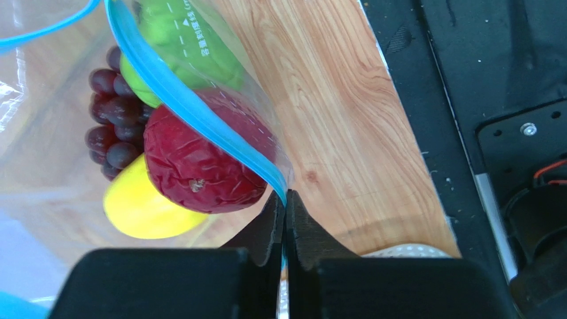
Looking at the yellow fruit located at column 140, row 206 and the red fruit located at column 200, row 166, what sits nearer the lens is the red fruit.
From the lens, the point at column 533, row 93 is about twenty-three centimetres away.
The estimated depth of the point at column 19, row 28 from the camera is thirty-three centimetres.
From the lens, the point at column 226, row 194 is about fourteen centimetres away.
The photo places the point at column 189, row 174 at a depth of fourteen centimetres.
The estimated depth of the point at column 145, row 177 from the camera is eighteen centimetres.
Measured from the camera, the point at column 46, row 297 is fifty-eight centimetres away.
